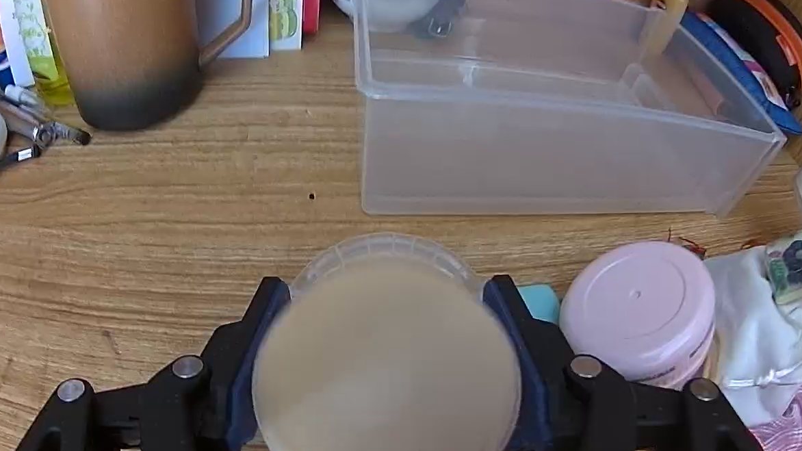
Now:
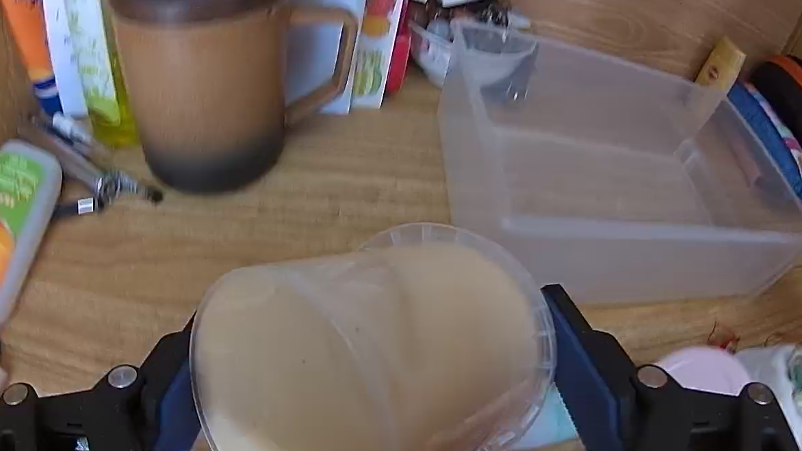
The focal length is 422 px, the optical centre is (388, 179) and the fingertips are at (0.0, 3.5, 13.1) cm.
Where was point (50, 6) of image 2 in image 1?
out of view
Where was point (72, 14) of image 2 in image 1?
out of view
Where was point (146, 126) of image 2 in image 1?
[71, 69]
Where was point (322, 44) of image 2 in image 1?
out of view
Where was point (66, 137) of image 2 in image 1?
[14, 102]
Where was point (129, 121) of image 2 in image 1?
[64, 76]
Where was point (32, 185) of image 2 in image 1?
out of view
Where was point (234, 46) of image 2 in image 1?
out of view
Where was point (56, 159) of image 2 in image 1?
[1, 116]
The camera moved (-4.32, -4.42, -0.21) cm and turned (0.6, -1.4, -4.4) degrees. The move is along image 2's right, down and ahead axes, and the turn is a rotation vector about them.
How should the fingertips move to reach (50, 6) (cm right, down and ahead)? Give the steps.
Same point in image 1: out of view, so can't triangulate
Depth ≈ 18.2 cm
Right of the camera ≈ -21.0 cm
Down from the camera ≈ -10.7 cm
Offset = (right, down, depth) − fingertips = (-21.0, -10.7, 18.2) − (0.0, 3.5, 13.1) = (-21.0, -14.2, 5.1) cm
Between the fingers? no
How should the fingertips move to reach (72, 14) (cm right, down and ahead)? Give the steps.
Same point in image 1: out of view, so can't triangulate
Depth ≈ 16.1 cm
Right of the camera ≈ -16.5 cm
Down from the camera ≈ -8.6 cm
Offset = (right, down, depth) − fingertips = (-16.5, -8.6, 16.1) − (0.0, 3.5, 13.1) = (-16.5, -12.1, 3.0) cm
Between the fingers? no
